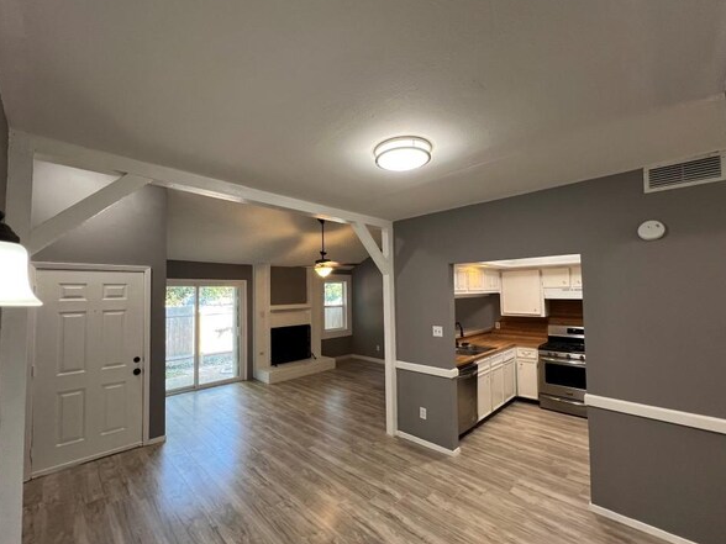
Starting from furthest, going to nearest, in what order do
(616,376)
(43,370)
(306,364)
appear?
(306,364) → (43,370) → (616,376)

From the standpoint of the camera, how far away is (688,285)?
84.2 inches

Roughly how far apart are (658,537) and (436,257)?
2.62m

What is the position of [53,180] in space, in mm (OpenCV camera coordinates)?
(-2953, -868, 2910)

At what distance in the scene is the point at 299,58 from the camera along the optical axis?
3.71 feet

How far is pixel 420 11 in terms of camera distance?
3.18ft

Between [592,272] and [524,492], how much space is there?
1894mm

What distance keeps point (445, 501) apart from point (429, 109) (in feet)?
9.26

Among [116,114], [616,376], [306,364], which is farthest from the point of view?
[306,364]

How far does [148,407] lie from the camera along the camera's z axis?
11.3 ft

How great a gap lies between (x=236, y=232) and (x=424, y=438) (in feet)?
12.8

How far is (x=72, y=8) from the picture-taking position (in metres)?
0.90

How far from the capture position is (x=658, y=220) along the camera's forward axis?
2246 millimetres

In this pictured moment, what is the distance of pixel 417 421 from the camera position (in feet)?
11.7

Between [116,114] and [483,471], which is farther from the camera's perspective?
[483,471]

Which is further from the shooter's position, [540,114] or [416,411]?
[416,411]

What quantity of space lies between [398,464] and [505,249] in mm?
2305

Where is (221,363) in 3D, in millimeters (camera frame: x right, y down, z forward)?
(-2736, 1762, 5947)

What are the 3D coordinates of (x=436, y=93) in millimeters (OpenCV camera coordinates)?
(304, -752, 1361)

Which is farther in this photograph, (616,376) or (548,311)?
(548,311)

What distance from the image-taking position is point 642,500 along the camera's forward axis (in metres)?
2.27

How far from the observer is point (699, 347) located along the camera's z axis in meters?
2.10

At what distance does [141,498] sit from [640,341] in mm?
4022
